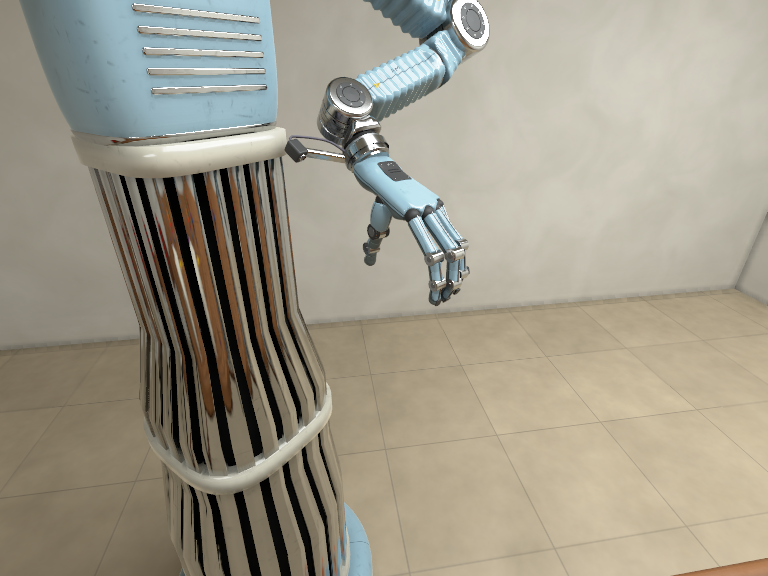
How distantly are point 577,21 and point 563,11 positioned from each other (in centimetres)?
8.5

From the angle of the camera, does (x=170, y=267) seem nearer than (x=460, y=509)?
Yes

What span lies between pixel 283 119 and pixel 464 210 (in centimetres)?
101.0

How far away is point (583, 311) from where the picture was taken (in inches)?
98.86

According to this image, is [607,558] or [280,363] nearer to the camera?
[280,363]

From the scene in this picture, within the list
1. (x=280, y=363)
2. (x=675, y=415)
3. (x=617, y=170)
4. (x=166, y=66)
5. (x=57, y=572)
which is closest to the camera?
(x=166, y=66)

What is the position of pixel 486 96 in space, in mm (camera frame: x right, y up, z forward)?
(487, 909, 1974)

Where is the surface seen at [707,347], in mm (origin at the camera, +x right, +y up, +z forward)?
(1697, -312, 2180)

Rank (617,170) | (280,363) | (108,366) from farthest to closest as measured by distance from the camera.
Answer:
1. (617,170)
2. (108,366)
3. (280,363)

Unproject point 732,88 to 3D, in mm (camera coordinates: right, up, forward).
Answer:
(1794, 1027, 2140)

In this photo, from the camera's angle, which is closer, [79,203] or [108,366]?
[79,203]

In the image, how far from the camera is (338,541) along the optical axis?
0.884 m

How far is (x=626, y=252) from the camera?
250.4 cm

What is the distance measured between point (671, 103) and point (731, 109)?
0.367m

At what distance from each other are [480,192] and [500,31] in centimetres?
72.4

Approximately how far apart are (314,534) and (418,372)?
4.157 ft

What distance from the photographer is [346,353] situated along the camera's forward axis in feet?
7.039

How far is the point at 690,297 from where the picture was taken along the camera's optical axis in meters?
2.661

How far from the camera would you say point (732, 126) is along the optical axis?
2.236m

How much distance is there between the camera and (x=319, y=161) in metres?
1.992

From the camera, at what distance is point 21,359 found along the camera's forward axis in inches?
83.11

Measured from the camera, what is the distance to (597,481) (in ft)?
4.826

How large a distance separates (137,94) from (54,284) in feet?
7.086
